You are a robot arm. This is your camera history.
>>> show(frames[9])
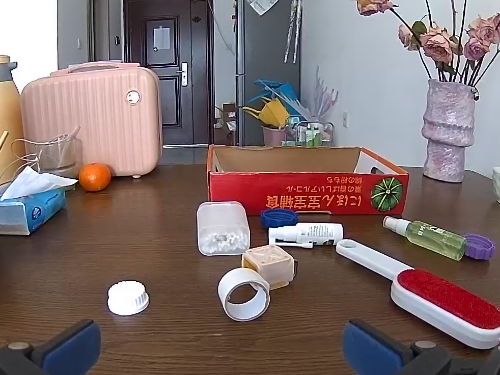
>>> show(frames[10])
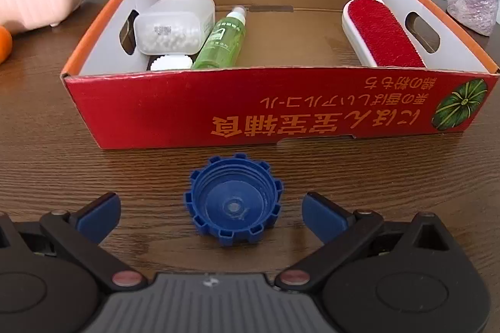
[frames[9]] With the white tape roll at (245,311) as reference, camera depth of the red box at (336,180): farther.
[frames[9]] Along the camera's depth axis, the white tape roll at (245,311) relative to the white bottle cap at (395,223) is closer.
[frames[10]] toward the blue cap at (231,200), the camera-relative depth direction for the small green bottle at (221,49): closer
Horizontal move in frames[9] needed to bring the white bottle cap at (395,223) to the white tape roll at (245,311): left.
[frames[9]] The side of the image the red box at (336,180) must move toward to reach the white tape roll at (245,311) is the left.
